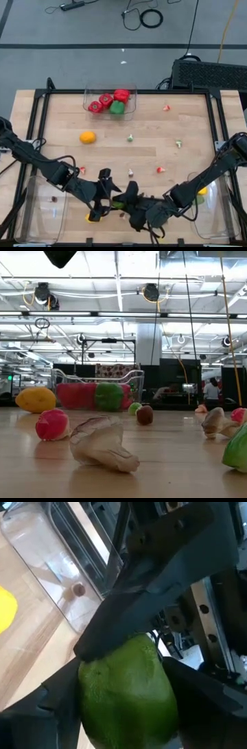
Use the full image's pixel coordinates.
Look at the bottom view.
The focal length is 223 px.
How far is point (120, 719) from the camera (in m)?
0.076
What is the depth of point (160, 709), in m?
0.076
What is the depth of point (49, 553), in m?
0.405
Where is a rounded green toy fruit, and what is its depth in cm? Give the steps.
Position in the image: (128, 687)
Opposite edges: (81, 717), (170, 683)
Span in the image = √((170 − 81)² + (717 − 683)²) = 95 px
True span ≈ 3.5 cm
Depth = focal length × true span ÷ span in the image = 223 × 3.5 ÷ 95 = 8.2 cm
